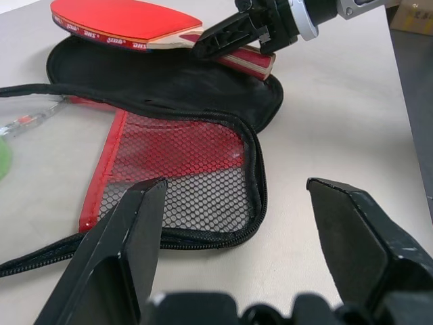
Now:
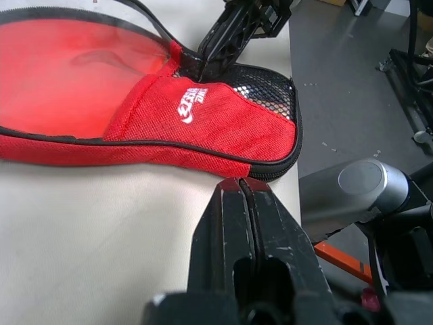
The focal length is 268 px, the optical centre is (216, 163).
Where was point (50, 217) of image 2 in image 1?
[177, 290]
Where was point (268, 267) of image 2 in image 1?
on the gripper
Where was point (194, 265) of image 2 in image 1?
on the gripper
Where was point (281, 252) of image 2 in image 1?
on the gripper
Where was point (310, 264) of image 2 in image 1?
on the gripper
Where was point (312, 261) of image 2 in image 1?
on the gripper
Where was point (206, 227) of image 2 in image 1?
on the gripper
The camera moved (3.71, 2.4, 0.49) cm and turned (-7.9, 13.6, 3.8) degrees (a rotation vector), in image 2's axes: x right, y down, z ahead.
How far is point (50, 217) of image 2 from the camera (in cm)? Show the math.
Match in image 1: (177, 290)
Lens distortion: small
With the camera's turn undone = (177, 290) rotated by (7.9, -13.6, -3.8) degrees = (120, 258)
Parallax in x = 120 - 50 = 70 px
Pixels from centre = 120 - 216 = -96 px
Depth = (focal length * move right - pixels from centre * move ahead) / parallax = (268 * 3.71 - (-96) * 0.49) / 70 = (994.28 - (-47.04)) / 70 = 1041.32 / 70 = 14.9 cm
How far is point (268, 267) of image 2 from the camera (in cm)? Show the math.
Match in image 1: it moves with the camera, so can't triangulate
Depth by eye: about 6.1 cm
